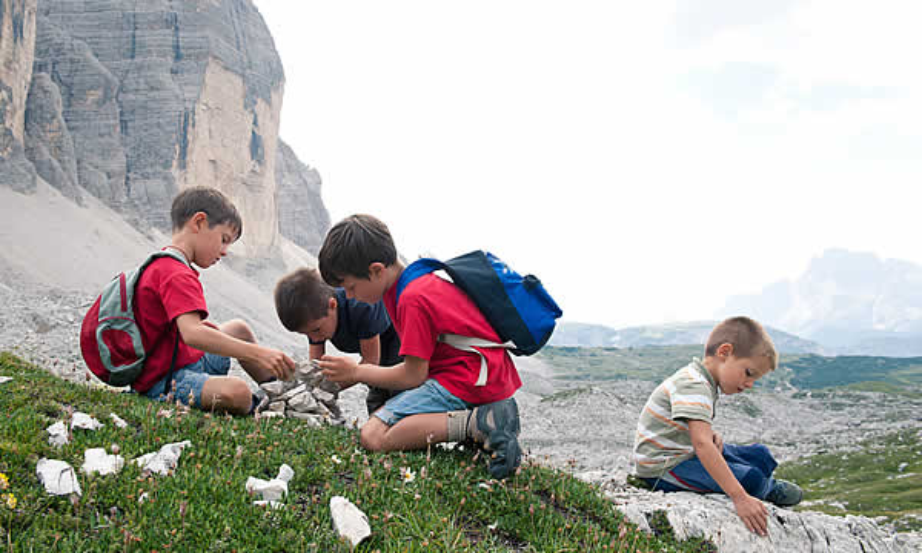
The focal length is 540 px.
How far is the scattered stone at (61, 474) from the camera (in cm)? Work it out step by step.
Opposite edges: (37, 476), (77, 476)
Physical size ≈ 30.0 cm
Apparent size = 77 - 37 = 40 px
Distance from the camera = focal length × physical size / apparent size = 540 × 30.0 / 40 = 405.0 cm
